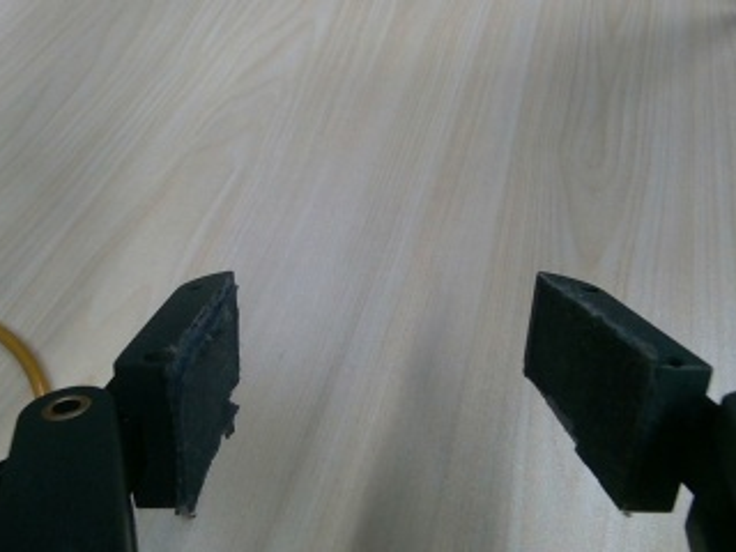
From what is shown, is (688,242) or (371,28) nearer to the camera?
(688,242)

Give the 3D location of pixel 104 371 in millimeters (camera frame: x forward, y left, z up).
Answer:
(183, 100, -36)

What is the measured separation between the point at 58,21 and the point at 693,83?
38.4 centimetres

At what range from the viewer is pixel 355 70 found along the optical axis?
0.901ft

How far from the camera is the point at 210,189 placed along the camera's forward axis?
231mm

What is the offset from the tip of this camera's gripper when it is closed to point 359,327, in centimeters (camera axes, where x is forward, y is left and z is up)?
(7.4, 0.7, -1.2)

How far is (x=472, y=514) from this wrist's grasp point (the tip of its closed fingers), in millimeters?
80

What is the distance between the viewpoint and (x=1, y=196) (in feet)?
0.781

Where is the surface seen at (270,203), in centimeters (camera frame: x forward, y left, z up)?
(22.5, 4.5, 3.3)

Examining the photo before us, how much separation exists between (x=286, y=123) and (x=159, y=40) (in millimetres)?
123

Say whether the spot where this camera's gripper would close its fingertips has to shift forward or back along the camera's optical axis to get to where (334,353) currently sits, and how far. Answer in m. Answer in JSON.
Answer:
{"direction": "forward", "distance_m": 0.069}

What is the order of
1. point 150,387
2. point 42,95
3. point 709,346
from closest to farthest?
1. point 150,387
2. point 709,346
3. point 42,95

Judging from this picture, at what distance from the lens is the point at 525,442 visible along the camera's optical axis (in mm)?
162

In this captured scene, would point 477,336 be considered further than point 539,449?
Yes

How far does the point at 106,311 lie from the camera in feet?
0.649

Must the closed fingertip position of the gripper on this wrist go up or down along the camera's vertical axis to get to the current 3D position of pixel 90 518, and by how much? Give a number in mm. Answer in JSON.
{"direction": "down", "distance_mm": 18}

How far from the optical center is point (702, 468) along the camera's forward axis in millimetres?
73

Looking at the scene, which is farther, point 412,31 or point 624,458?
point 412,31

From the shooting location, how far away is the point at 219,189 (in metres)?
0.231

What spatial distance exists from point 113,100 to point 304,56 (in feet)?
0.365

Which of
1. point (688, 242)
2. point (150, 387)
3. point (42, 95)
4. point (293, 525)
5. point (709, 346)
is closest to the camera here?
point (150, 387)

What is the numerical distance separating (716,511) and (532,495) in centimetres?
9.2

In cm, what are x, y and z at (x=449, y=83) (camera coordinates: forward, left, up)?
(26.3, -4.2, 10.0)

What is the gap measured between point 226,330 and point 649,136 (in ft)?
0.726

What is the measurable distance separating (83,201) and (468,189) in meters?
0.181

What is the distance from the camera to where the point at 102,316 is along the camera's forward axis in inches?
7.75

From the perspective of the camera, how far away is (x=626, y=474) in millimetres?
78
